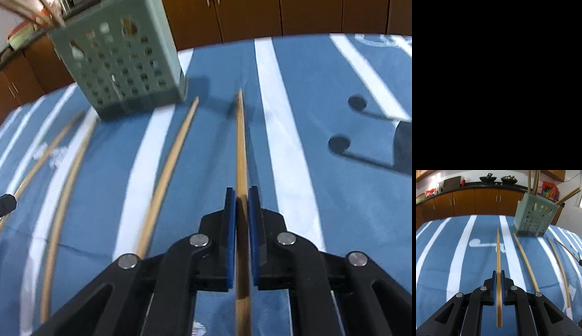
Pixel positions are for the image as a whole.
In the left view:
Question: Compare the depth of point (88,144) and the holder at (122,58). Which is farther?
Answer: Point (88,144), by depth.

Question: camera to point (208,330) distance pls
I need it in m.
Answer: Depth: 0.123 m.

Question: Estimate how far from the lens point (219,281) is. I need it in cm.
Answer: I'd estimate 6.8 cm.

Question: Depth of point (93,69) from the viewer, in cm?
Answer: That's 22.9 cm.

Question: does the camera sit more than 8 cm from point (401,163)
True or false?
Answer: True

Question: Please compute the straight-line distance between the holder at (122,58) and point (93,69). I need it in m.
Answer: Just about 0.041 m.

